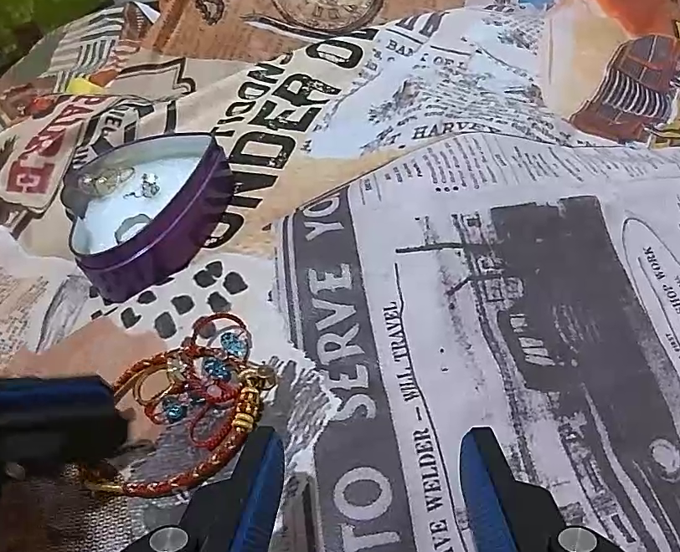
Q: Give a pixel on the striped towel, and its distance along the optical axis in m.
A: not found
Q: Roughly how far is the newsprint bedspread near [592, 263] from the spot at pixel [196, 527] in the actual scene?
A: 0.180 metres
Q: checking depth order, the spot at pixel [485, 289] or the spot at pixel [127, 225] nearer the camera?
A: the spot at pixel [485, 289]
